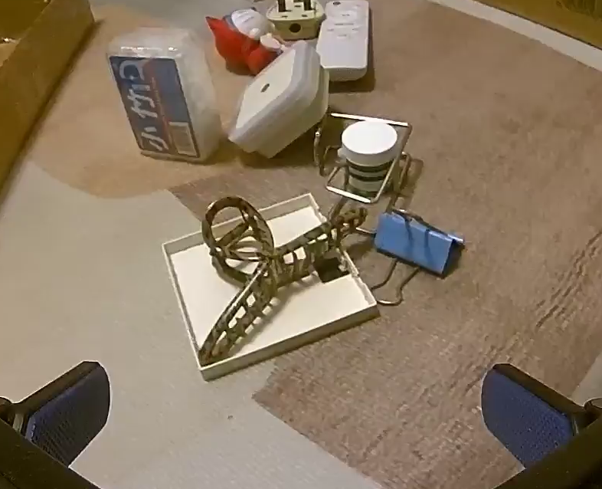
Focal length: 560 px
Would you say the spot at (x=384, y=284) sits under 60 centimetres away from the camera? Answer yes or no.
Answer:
Yes.
